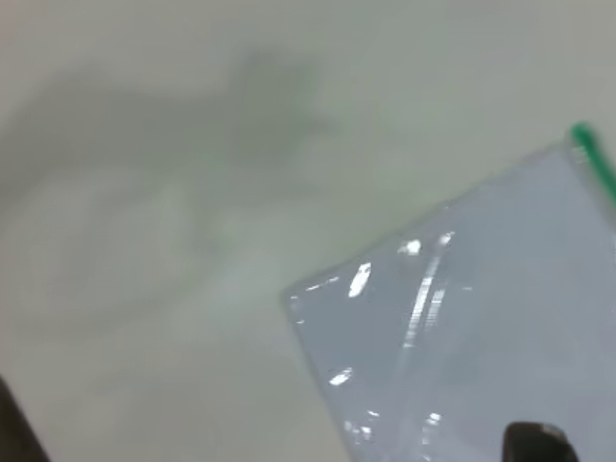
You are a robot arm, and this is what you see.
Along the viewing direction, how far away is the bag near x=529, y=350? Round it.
around 56cm
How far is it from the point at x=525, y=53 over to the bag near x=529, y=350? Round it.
around 22cm
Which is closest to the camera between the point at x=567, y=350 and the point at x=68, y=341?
the point at x=567, y=350
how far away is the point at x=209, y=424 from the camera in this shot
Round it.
around 61cm
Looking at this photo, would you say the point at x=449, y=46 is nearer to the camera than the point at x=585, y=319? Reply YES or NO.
NO
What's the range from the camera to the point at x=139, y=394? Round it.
around 63cm
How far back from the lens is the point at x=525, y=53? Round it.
around 63cm
